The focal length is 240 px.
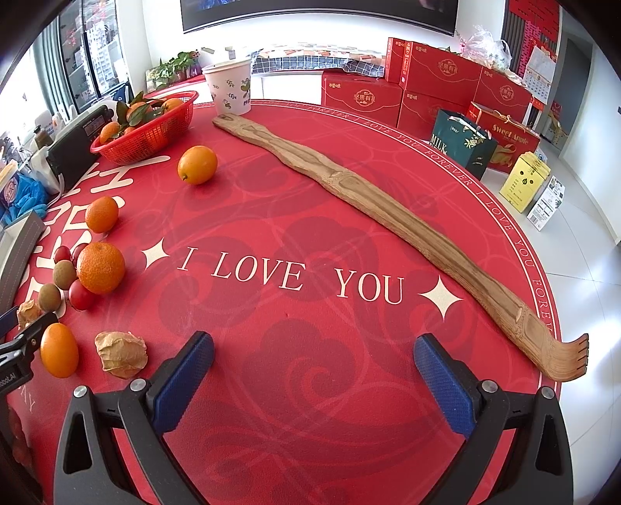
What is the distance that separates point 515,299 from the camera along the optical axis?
114 mm

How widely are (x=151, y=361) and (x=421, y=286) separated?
0.163 meters

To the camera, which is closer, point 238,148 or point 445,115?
point 238,148

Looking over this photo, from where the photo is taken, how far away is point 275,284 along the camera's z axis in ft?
0.437

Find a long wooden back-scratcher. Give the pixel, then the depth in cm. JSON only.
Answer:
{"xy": [388, 218], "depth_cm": 15.2}

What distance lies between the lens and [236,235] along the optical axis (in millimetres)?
154

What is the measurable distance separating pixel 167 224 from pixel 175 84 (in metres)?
1.903

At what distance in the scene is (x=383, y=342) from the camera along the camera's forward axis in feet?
0.376

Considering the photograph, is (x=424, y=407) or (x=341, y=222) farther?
(x=341, y=222)

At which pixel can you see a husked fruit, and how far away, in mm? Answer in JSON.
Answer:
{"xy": [121, 352], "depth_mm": 87}

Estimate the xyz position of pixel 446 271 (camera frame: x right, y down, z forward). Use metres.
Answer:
(0.084, 0.003, 0.133)

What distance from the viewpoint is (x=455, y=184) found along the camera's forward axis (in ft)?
0.638

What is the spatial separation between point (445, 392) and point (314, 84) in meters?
1.561

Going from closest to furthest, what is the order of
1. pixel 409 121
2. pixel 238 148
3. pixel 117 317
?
pixel 117 317 → pixel 238 148 → pixel 409 121

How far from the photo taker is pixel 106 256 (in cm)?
11.3

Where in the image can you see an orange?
[59, 350]

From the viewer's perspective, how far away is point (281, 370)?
10.7 cm

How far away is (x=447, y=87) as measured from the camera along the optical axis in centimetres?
81.9

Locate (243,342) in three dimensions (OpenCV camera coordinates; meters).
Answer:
(-0.035, 0.039, 0.114)

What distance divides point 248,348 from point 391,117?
1332 millimetres
